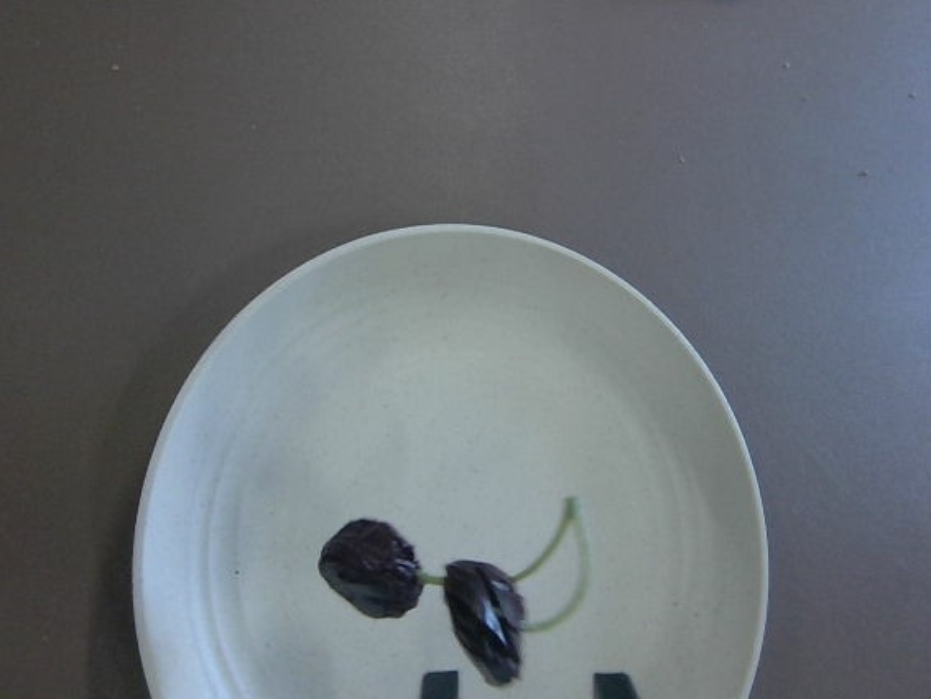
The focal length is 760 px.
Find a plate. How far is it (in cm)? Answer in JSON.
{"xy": [275, 337], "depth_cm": 23.4}
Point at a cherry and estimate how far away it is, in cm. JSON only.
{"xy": [418, 578], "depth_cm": 21.3}
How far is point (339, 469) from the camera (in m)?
0.243
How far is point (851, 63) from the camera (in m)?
0.388
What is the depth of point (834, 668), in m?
0.288
